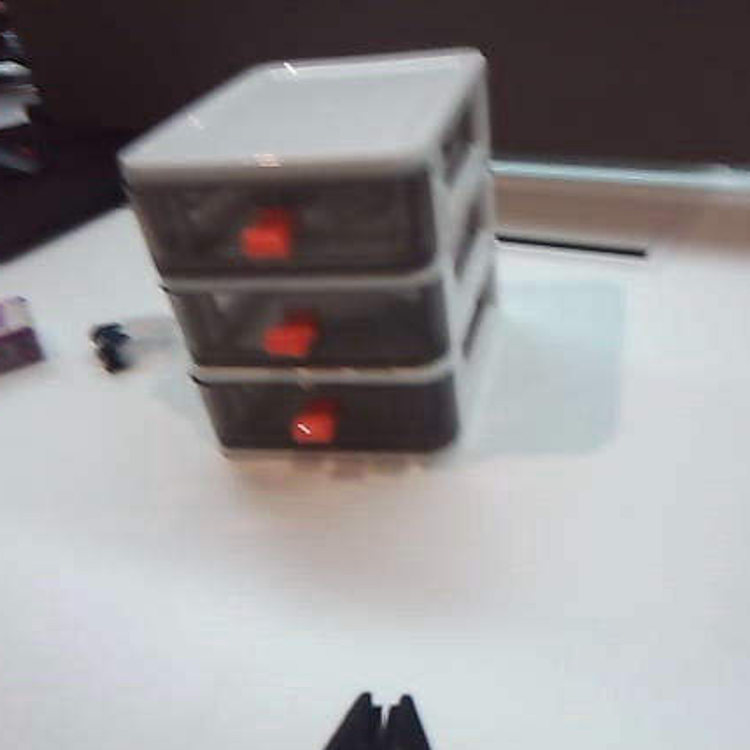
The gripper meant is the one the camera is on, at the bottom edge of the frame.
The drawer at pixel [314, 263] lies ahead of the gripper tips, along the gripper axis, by 0.258 m.
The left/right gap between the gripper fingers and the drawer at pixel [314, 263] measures 0.059 m left.
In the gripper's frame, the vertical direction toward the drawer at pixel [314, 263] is down.
